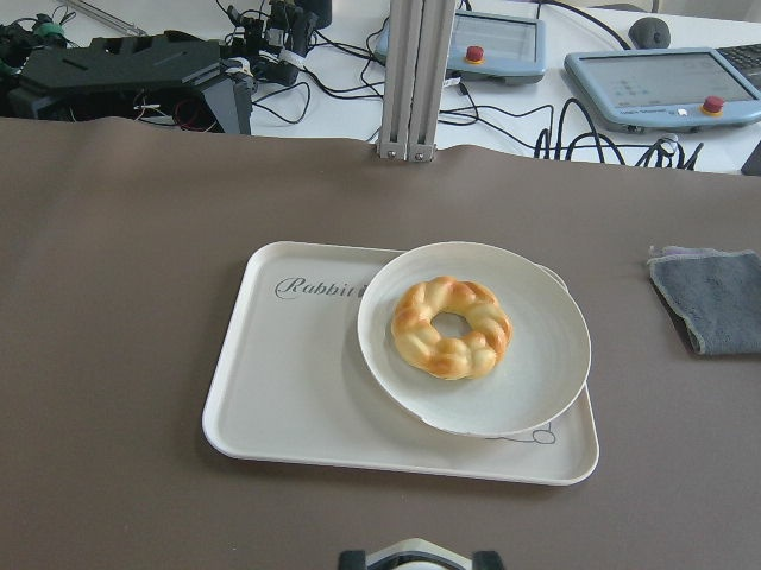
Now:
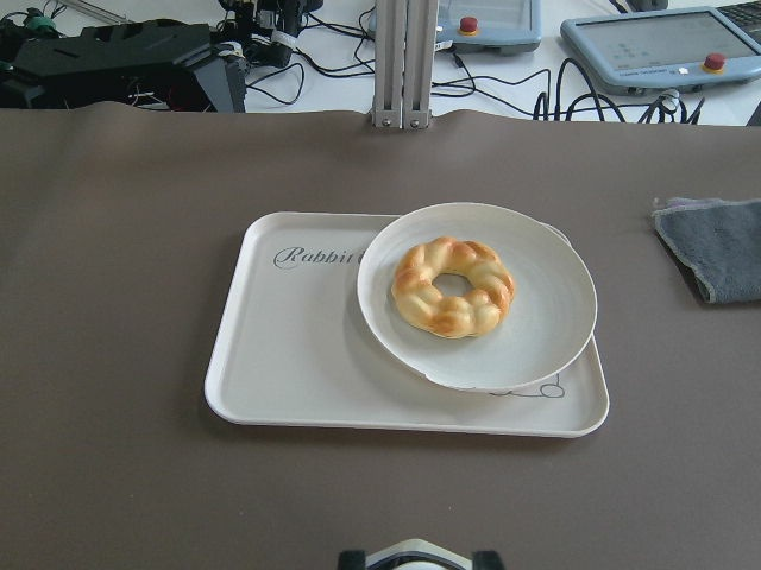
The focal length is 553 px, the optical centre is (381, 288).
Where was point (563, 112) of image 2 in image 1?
[564, 147]
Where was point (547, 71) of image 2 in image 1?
[550, 107]
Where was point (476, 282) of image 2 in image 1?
[474, 323]
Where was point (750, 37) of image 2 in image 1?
[748, 81]
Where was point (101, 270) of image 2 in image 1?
[103, 291]
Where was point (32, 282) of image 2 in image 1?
[33, 300]
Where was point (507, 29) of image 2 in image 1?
[512, 59]
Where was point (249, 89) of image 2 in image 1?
[255, 107]
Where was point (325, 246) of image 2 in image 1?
[326, 278]
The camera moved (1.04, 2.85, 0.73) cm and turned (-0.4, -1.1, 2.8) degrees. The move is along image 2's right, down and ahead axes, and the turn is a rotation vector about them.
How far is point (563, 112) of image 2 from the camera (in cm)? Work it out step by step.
Same point in image 1: (564, 147)
Lens distortion: small
Without the rotation = (564, 147) rotated by (0.4, 1.1, -2.8) degrees = (569, 133)
Shift in y = 133 − 112 = 21 px
Pixels from centre = 133 − 288 = -155 px
Depth = (focal length × move down − pixels from centre × move ahead) / shift = (553 × 2.85 − (-155) × 0.73) / 21 = (1576.05 − (-113.15)) / 21 = 1689.2 / 21 = 80.4 cm
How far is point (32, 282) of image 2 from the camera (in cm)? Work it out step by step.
Same point in image 1: (33, 300)
Lens distortion: small
Without the rotation = (33, 300) rotated by (0.4, 1.1, -2.8) degrees = (49, 313)
Shift in y = 313 − 282 = 31 px
Pixels from centre = 313 − 288 = 25 px
Depth = (focal length × move down − pixels from centre × move ahead) / shift = (553 × 2.85 − 25 × 0.73) / 31 = (1576.05 − 18.25) / 31 = 1557.8 / 31 = 50.3 cm
